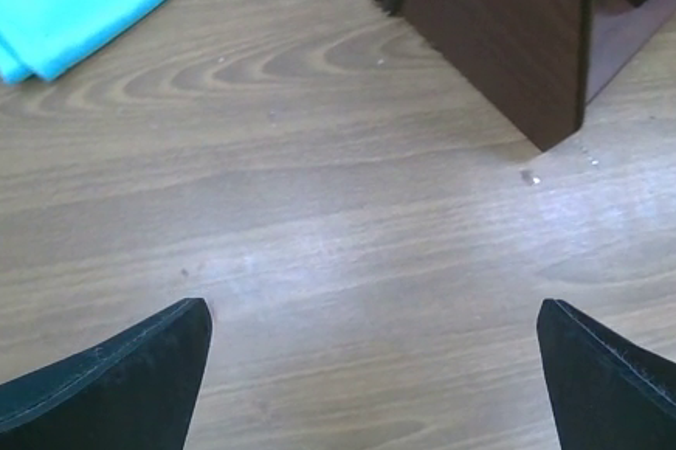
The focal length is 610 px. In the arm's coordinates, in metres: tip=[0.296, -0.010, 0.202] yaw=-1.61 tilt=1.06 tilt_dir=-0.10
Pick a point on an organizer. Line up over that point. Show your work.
Organizer: at (537, 19)
Going straight down, the gripper lands at: (348, 332)
Error right in the image ~ 0.078 m
Error up in the image ~ 0.132 m
Image right, in the arm's axes = (cos(yaw), sin(yaw)) = (cos(-1.61), sin(-1.61)) = (-0.039, -0.999)
Image up, in the arm's axes = (-sin(yaw), cos(yaw)) = (0.999, -0.039)
Move = error right * image right + error up * image up = 0.078 * (-0.039, -0.999) + 0.132 * (0.999, -0.039) = (0.129, -0.083) m
New position = tip + move = (0.296, -0.010) + (0.129, -0.083) = (0.425, -0.093) m
Distance to move = sqrt(0.129**2 + (-0.083)**2) = 0.153 m
Lined up to begin with (within 0.02 m)? 0.153 >= 0.02, so no
